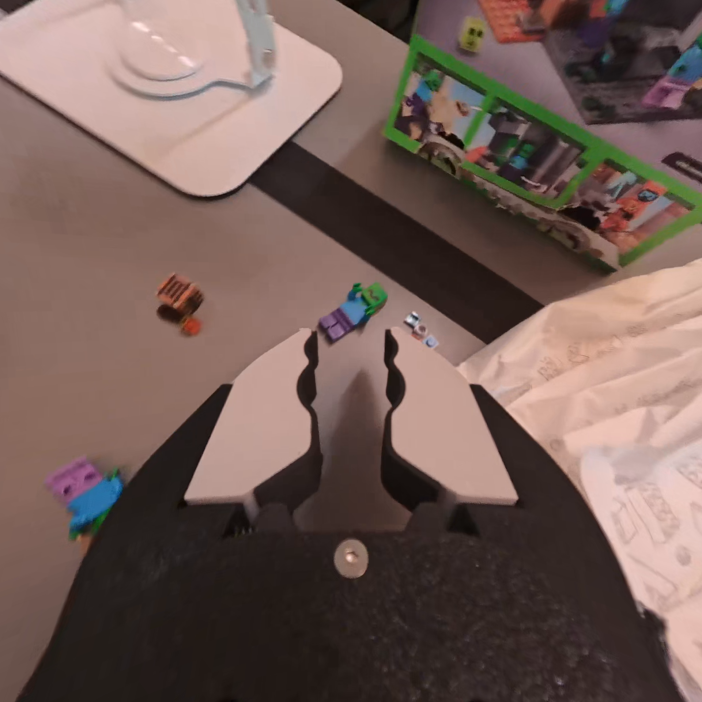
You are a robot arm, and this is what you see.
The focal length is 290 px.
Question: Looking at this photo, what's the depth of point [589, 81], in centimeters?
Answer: 14.3 cm

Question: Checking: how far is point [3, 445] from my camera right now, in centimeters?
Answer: 15.0 cm

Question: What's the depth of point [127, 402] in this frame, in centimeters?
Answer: 16.0 cm

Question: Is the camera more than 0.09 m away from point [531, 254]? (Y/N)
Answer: Y

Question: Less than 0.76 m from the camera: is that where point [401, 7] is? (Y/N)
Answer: N

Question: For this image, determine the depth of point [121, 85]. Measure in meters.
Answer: 0.211 m

